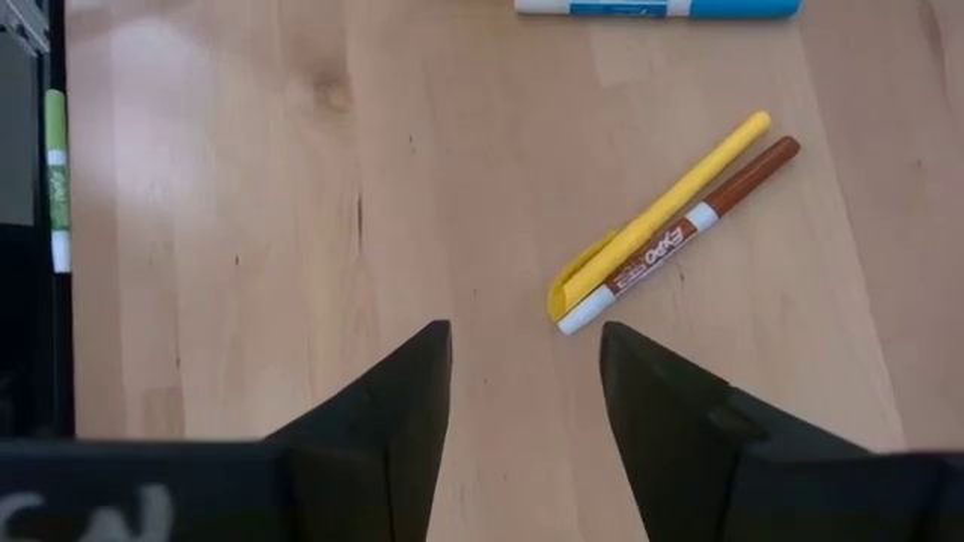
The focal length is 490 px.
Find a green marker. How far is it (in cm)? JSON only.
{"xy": [54, 100], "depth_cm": 35.7}
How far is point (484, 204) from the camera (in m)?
0.26
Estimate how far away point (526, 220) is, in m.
0.26
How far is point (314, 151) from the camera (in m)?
0.30
